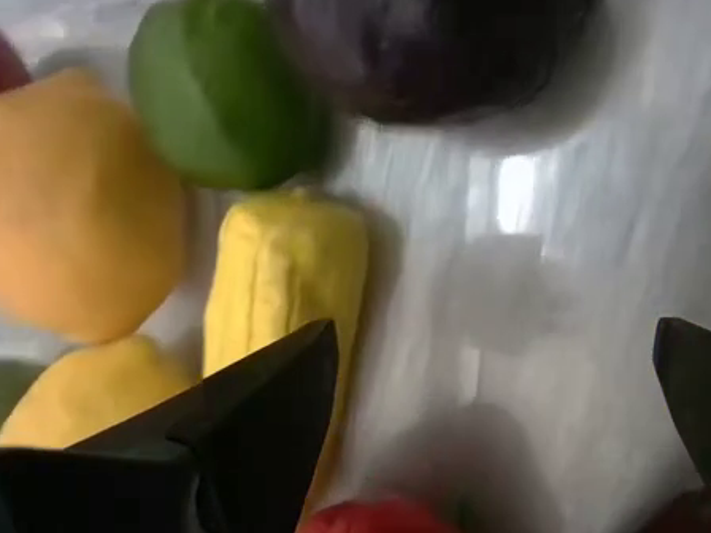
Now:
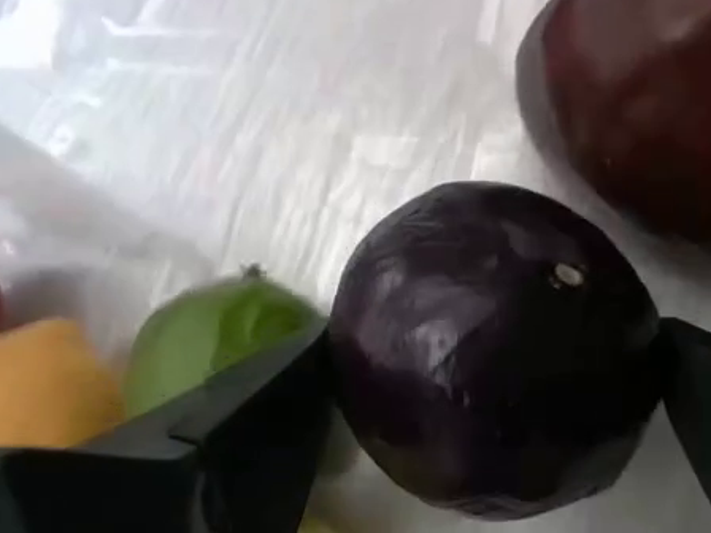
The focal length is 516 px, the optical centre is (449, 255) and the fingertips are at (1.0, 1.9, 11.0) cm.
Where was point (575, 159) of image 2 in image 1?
out of view
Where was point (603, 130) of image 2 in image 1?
out of view
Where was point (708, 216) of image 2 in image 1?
out of view
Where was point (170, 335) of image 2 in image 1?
[150, 39]
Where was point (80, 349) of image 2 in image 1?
[91, 86]
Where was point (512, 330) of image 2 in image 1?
out of view
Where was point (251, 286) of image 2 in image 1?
out of view
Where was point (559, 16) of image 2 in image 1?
out of view
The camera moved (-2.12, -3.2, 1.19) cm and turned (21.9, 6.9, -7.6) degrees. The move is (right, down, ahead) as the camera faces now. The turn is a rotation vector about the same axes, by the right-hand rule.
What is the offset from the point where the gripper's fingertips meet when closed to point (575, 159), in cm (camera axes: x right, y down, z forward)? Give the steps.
Same point in image 1: out of view, so can't triangulate
Depth ≈ 11.0 cm
Right of the camera = (x - centre x) * depth / focal length = (575 - 449) * 11.0 / 516 = 2.7 cm
Down from the camera = (y - centre y) * depth / focal length = (159 - 255) * 11.0 / 516 = -2.0 cm
Offset = (right, down, depth) - fingertips = (2.7, -2.0, 11.0) - (1.0, 1.9, 11.0) = (1.7, -3.9, 0.0) cm
Would the fingertips close on that exact spot? no
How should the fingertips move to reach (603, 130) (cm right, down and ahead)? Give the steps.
Same point in image 1: out of view, so can't triangulate
Depth ≈ 10.0 cm
Right of the camera = (x - centre x) * depth / focal length = (603 - 449) * 10.0 / 516 = 3.0 cm
Down from the camera = (y - centre y) * depth / focal length = (130 - 255) * 10.0 / 516 = -2.4 cm
Offset = (right, down, depth) - fingertips = (3.0, -2.4, 10.0) - (1.0, 1.9, 11.0) = (2.0, -4.3, -1.0) cm
Would the fingertips close on that exact spot? no
